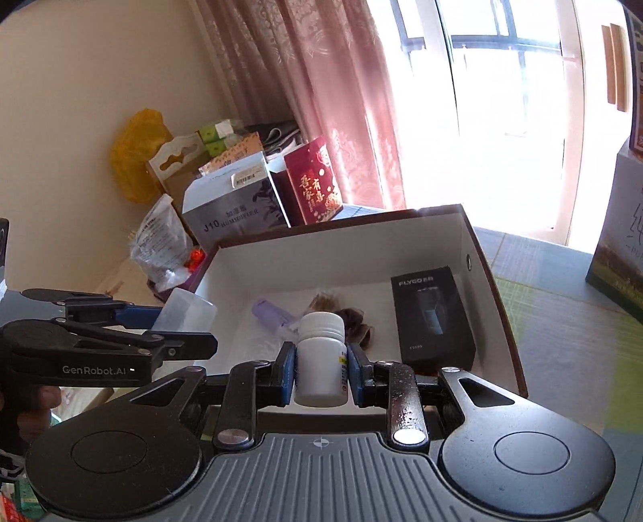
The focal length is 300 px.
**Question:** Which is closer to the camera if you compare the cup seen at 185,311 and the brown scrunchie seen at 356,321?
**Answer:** the cup

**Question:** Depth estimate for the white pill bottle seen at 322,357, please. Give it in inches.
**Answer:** ~5.1 in

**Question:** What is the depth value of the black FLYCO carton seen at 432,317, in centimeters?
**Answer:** ~31.6 cm

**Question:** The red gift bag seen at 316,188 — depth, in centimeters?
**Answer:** ~53.3 cm

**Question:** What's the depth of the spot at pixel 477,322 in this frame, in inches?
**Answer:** ~11.9 in

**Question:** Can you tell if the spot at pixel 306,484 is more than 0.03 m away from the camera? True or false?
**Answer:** true

